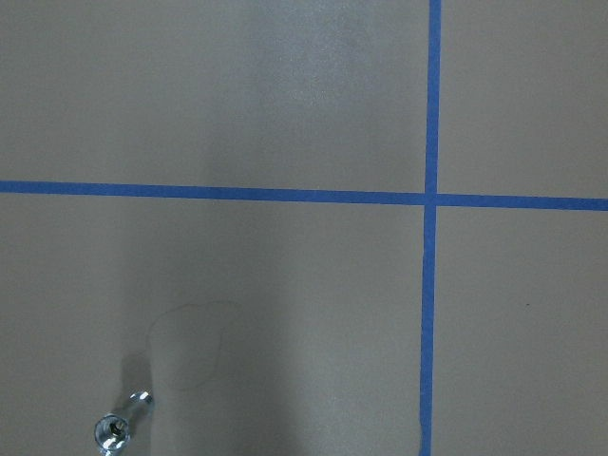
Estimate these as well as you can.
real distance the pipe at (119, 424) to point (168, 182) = 0.186 metres
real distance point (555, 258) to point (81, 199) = 0.397 metres
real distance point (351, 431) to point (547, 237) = 0.229 metres
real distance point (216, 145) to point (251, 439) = 0.244 metres
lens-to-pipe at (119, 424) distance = 0.312 metres
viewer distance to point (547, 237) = 0.364 metres
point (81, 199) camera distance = 0.365 metres
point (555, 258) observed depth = 0.363 metres
